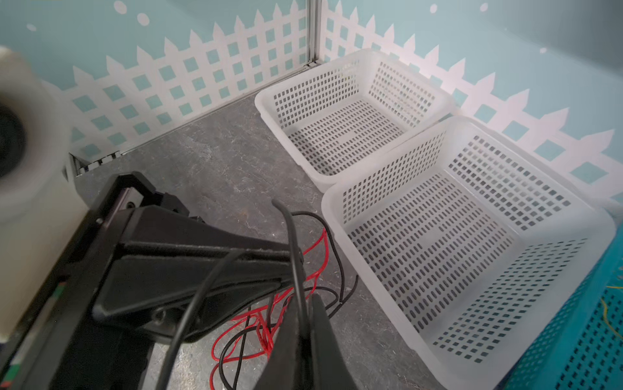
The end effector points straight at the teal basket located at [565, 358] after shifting 271 mm right and 163 mm down.
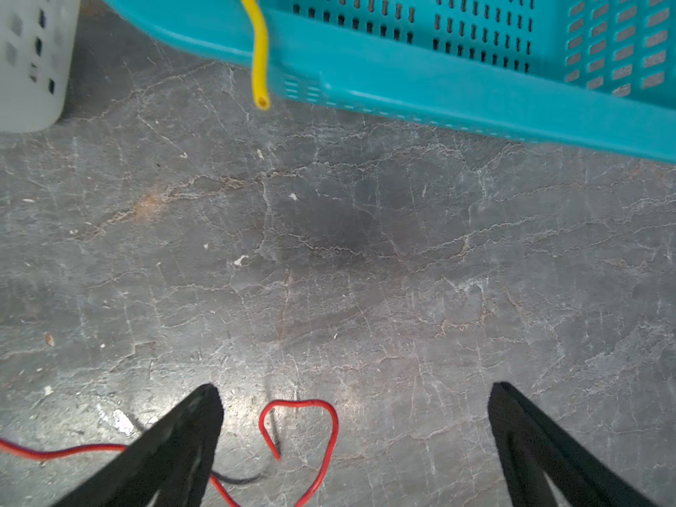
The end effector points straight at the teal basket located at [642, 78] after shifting 160 mm right and 95 mm up.
